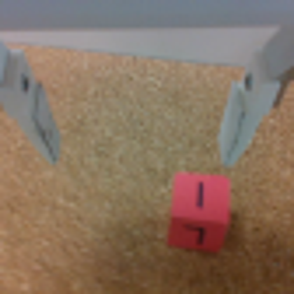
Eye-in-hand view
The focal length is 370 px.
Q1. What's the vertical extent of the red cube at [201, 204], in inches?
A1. 1.4

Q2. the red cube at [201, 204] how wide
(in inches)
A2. 1.3

